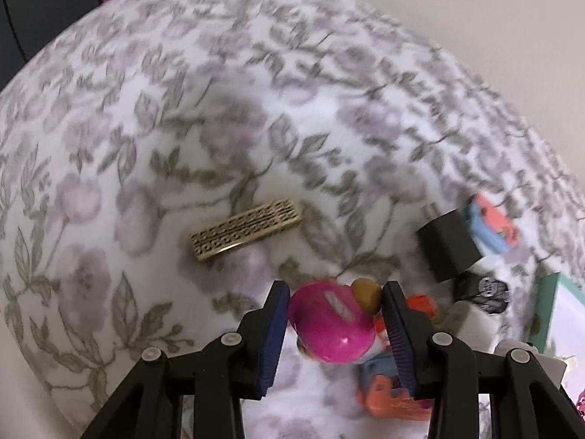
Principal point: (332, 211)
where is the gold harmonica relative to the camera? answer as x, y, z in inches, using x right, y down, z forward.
(-1.7, -0.1, 7.5)
